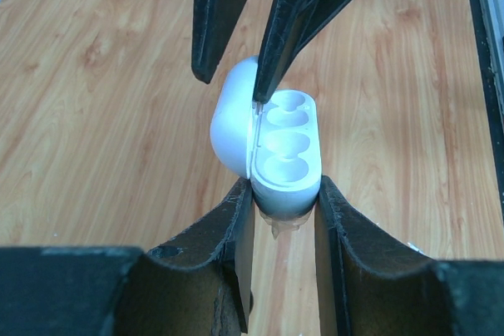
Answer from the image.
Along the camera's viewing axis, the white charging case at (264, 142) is thirteen centimetres out.
